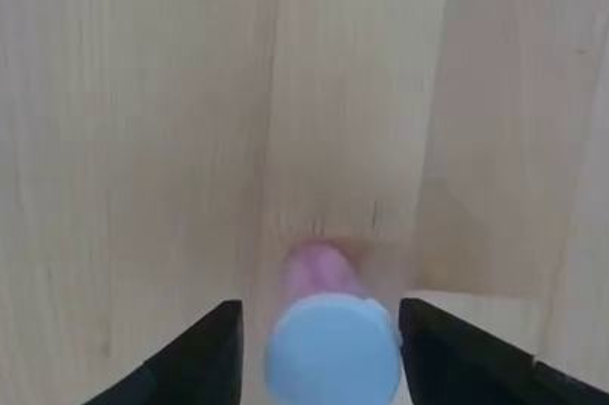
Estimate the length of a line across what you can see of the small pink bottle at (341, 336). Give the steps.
Physical size ≈ 2.5 cm
Edge pixels: (271, 336), (396, 336)
Apparent size = 396 − 271 = 125 px
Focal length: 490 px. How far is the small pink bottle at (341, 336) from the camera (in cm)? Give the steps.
Depth = focal length × physical size / apparent size = 490 × 2.5 / 125 = 9.8 cm
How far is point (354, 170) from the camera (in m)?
0.150
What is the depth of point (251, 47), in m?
0.144
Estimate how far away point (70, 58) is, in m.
0.146
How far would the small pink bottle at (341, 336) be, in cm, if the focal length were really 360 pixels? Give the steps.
Depth = focal length × physical size / apparent size = 360 × 2.5 / 125 = 7.2 cm
